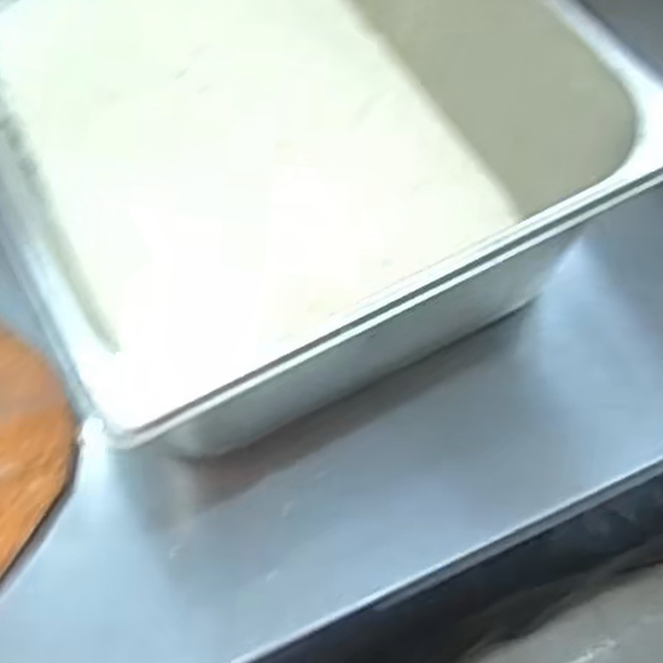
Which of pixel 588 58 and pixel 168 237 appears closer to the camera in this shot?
pixel 588 58

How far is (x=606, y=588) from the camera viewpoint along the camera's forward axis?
4.436 feet

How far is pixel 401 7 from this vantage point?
0.623m

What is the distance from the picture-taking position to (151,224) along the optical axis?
60.4 centimetres

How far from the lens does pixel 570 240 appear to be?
57.9 centimetres

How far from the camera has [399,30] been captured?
2.081ft

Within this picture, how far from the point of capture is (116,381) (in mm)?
515

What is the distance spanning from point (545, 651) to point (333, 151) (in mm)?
1005

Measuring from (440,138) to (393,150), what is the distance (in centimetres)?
3.2

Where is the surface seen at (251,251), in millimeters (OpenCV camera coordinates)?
(-54, -54, 601)

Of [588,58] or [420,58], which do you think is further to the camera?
[420,58]

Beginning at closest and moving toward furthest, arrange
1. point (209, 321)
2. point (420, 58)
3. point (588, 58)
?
point (588, 58)
point (209, 321)
point (420, 58)

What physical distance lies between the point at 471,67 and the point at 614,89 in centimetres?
12.5

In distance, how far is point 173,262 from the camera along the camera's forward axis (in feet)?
1.944

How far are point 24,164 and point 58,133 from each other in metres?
0.039

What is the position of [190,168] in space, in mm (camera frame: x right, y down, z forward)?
(-100, -115, 624)

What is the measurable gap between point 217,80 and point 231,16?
65 mm

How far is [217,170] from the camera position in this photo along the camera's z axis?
0.623m

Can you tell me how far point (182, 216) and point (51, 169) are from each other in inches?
3.94

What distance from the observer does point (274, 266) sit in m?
0.597

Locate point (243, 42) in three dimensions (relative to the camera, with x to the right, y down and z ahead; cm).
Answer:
(-6.7, -21.9, 67.5)

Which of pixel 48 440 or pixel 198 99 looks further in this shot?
pixel 198 99

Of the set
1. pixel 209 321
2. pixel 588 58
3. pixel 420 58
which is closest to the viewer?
pixel 588 58
